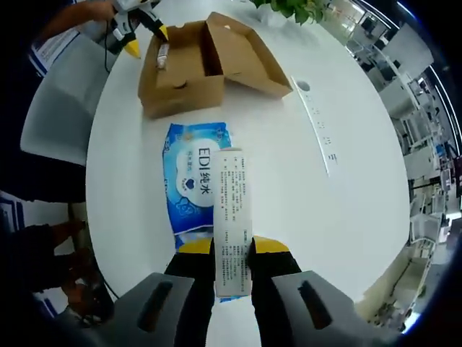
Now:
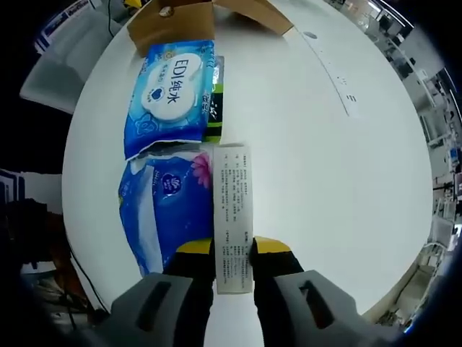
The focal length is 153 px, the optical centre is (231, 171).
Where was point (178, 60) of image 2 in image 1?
[200, 147]
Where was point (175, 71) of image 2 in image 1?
[200, 161]
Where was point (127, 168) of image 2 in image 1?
[178, 238]
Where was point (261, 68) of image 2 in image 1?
[263, 144]
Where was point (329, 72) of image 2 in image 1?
[317, 134]
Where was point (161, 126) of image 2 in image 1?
[198, 209]
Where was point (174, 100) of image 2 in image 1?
[206, 191]
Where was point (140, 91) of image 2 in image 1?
[172, 176]
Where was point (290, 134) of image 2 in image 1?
[282, 203]
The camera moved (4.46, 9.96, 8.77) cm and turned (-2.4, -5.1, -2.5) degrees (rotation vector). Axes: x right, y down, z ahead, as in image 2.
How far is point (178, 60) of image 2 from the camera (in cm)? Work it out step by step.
In image 1: (200, 147)
Lens distortion: too large to triangulate
Depth by eye: about 15.8 cm
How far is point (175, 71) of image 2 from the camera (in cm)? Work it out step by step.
In image 1: (200, 161)
Lens distortion: too large to triangulate
Depth by eye: about 15.4 cm
